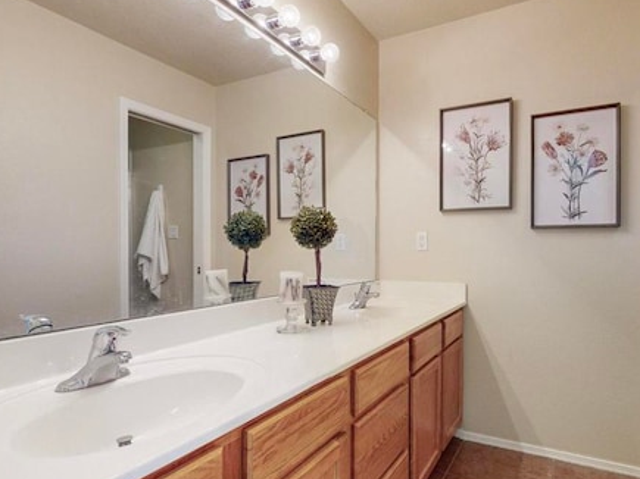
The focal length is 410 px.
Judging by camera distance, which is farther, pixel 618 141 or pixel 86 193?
pixel 618 141

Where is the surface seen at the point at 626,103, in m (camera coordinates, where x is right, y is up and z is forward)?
(1.45, 0.64, 1.98)

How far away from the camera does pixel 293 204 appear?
1.86 meters

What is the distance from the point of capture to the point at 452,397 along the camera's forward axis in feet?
6.91

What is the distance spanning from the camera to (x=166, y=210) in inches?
50.9

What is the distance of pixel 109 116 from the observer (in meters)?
1.14

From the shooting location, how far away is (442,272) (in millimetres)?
2369

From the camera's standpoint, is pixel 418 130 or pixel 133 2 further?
pixel 418 130

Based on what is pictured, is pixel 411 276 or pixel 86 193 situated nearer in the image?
pixel 86 193

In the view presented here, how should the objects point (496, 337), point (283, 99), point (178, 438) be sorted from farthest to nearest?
point (496, 337) > point (283, 99) > point (178, 438)

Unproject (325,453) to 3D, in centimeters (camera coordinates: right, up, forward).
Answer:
(1, -55, 103)

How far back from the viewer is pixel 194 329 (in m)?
1.33

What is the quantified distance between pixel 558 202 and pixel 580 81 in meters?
0.61

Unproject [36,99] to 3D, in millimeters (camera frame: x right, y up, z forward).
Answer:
(-690, 340, 982)

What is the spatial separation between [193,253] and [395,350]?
78cm

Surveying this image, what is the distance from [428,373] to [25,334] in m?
1.47

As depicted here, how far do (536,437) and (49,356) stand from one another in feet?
7.48

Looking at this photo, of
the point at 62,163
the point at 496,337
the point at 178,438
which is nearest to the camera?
the point at 178,438

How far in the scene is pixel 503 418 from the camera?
2222 millimetres

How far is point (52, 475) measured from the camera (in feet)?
1.79

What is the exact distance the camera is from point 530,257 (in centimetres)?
216

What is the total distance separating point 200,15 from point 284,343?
1165mm

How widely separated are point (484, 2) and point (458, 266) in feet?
4.65
